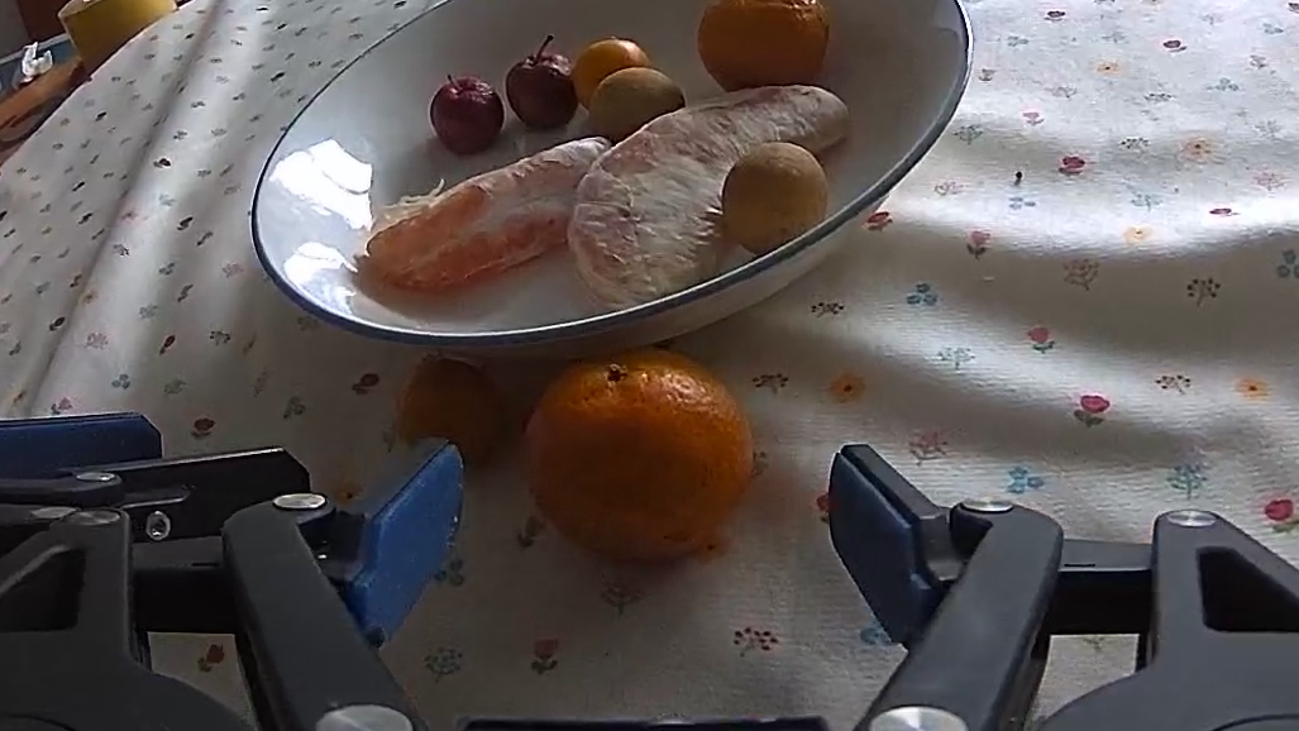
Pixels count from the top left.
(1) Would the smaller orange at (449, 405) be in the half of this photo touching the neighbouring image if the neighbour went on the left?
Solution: yes
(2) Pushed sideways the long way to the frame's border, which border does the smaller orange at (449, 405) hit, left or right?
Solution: right
